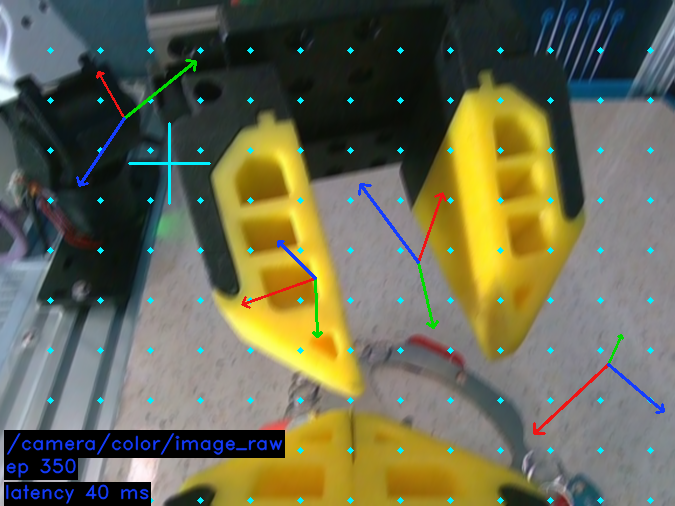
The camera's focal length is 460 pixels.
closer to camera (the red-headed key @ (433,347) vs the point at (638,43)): The red-headed key @ (433,347)
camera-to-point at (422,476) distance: 7.1 cm
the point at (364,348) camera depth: 35.9 cm
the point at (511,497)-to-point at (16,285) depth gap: 33.5 cm
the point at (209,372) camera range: 34.1 cm
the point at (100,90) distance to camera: 34.9 cm
